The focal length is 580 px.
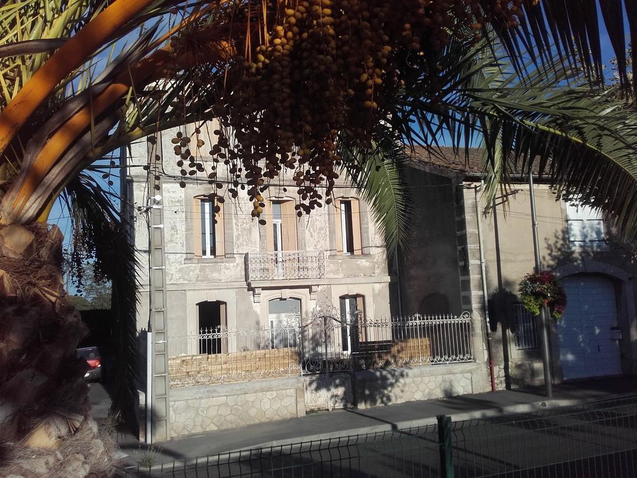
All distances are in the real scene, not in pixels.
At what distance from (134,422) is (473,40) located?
12016mm

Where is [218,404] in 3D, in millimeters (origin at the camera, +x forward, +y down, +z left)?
(12594, 3585, 2181)

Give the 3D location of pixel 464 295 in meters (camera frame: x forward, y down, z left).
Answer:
(16.52, 1.60, -4.17)

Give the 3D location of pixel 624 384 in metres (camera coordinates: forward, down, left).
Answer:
(16.39, 4.10, -8.66)

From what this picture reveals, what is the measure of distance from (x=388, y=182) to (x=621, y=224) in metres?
2.64

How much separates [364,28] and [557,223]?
16.5 metres

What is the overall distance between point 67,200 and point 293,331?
1018cm

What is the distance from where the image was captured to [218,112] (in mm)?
2666

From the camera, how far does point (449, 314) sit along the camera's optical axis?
16188 millimetres

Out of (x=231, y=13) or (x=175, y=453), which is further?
(x=175, y=453)

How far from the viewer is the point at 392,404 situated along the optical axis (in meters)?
14.4

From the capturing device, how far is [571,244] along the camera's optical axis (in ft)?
57.1

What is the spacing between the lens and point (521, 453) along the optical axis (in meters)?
5.51

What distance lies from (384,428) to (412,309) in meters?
8.47

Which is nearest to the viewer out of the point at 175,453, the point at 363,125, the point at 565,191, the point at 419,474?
the point at 363,125

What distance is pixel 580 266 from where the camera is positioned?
17312 millimetres

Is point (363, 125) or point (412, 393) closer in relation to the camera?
point (363, 125)

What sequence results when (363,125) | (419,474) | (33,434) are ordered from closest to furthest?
1. (33,434)
2. (363,125)
3. (419,474)

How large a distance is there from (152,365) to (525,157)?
954 cm

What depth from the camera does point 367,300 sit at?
70.4 feet

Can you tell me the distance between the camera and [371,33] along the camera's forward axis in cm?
229

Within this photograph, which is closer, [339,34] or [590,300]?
[339,34]

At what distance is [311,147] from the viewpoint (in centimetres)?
259
